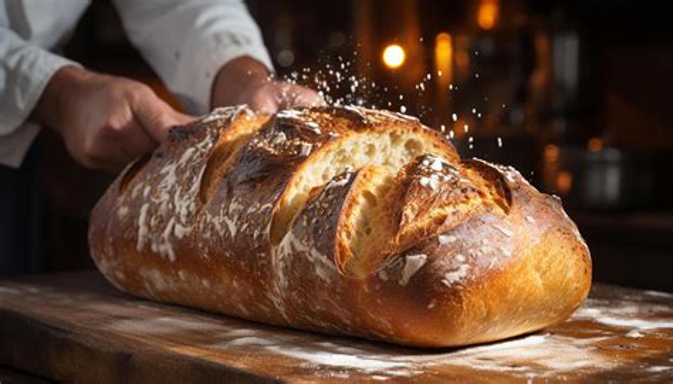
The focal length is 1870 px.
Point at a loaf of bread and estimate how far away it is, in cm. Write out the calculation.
Pixel: (341, 231)
Endpoints: (102, 201), (588, 260)
Apparent span = √((588 − 102)² + (260 − 201)²) = 490 px
Actual span ≈ 35.0 cm
Depth = focal length × actual span ÷ apparent span = 1870 × 35.0 ÷ 490 = 133.6 cm
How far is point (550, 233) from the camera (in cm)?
131.9
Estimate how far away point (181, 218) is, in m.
1.441
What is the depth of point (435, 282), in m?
1.264
